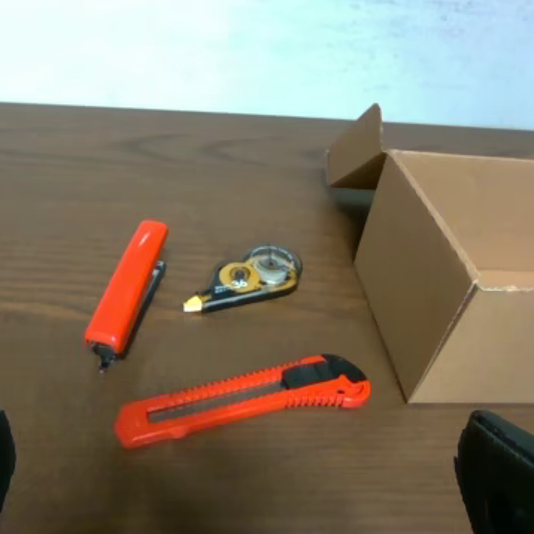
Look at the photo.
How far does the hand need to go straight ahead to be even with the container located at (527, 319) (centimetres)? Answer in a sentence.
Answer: The gripper's remaining advance to be level with the container located at (527, 319) is 13.1 centimetres.
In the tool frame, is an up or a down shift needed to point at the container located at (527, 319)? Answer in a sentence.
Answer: In the end effector's frame, the vertical direction toward the container located at (527, 319) is down.
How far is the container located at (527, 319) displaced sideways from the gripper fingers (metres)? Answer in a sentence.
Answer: The lateral shift required before the jaws line up with the container located at (527, 319) is 0.146 metres to the right.
